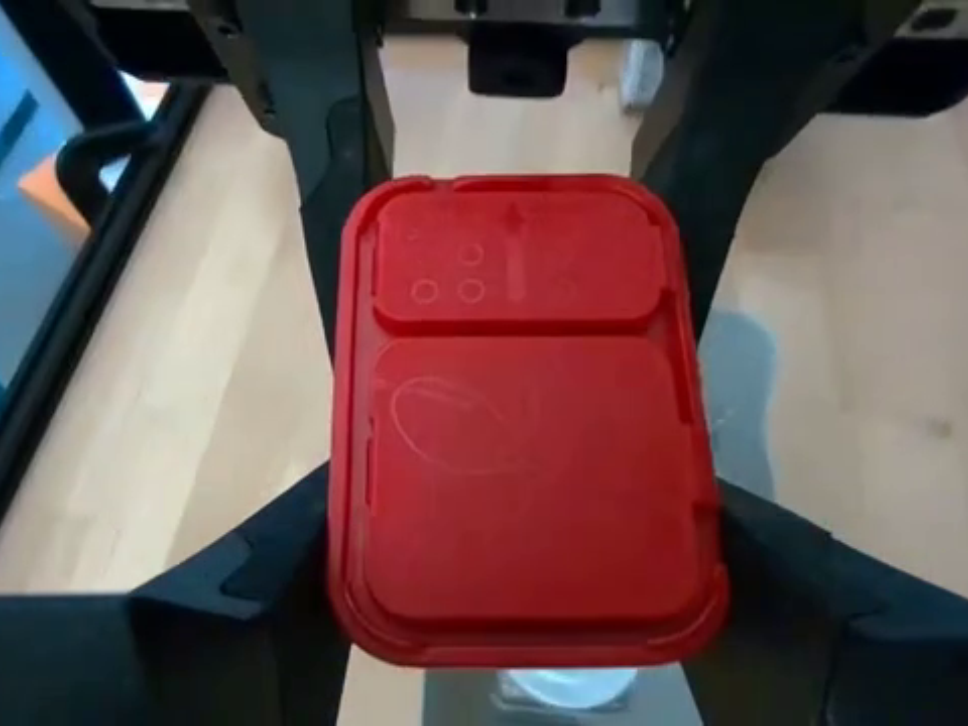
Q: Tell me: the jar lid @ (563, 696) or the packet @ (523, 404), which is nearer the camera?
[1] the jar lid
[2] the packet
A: 2
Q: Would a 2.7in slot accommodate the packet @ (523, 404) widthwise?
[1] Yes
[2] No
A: 1
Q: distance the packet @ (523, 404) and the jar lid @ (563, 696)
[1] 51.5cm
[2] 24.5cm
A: 2
